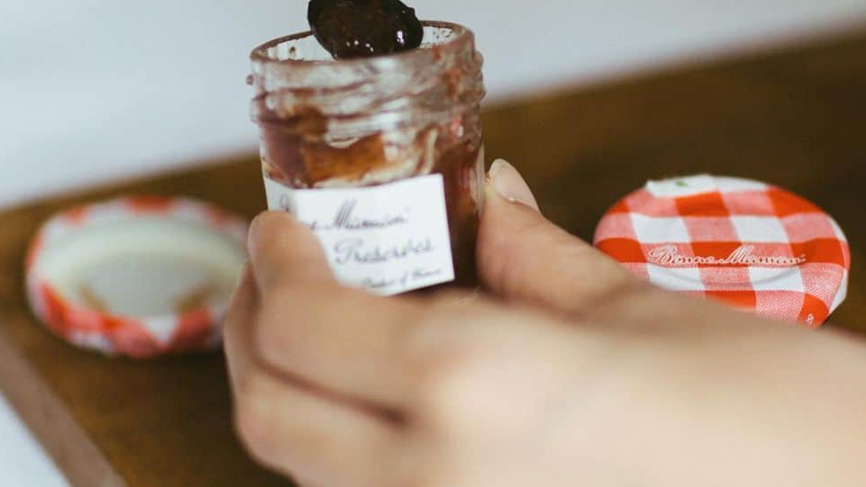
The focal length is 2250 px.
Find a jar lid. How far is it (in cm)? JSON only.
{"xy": [732, 245], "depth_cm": 44.3}
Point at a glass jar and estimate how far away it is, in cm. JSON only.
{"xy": [376, 153], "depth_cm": 37.4}
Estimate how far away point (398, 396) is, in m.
0.324
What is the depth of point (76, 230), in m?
0.508
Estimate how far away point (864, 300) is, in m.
0.464
